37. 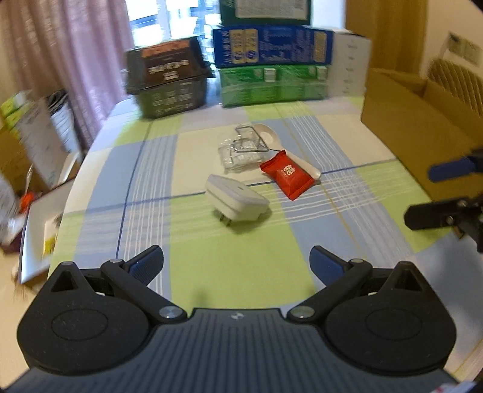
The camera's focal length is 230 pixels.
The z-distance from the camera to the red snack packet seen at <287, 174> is 30.4 centimeters.
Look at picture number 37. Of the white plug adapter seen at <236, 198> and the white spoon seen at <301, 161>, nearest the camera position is the white plug adapter.
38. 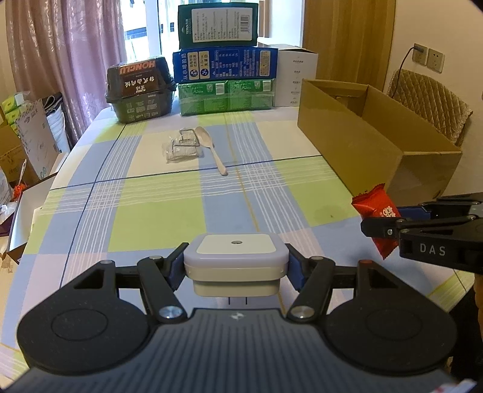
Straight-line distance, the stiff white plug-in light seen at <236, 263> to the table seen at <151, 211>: 25.5 centimeters.
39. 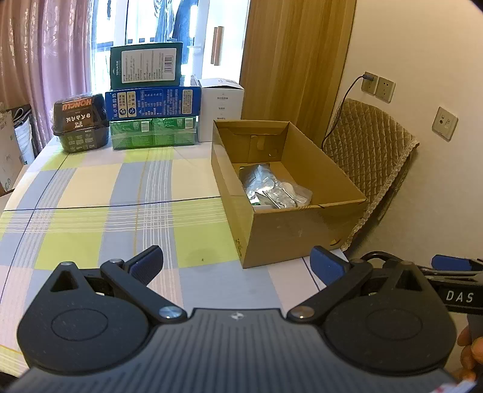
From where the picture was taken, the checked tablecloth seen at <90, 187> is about 47.0 centimeters away.
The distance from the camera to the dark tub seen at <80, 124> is 52.1 centimeters.
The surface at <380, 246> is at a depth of 79.2 centimeters.
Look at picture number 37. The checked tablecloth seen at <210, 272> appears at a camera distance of 22.7 centimeters.
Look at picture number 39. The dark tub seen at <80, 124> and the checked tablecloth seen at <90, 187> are 21.9 centimeters apart.
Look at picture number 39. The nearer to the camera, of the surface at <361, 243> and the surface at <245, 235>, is the surface at <245, 235>.
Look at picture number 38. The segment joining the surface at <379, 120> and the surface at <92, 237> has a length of 67.1 centimeters.
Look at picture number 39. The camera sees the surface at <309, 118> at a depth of 97.7 centimeters.
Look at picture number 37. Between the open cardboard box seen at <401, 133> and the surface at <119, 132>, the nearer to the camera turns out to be the open cardboard box seen at <401, 133>.
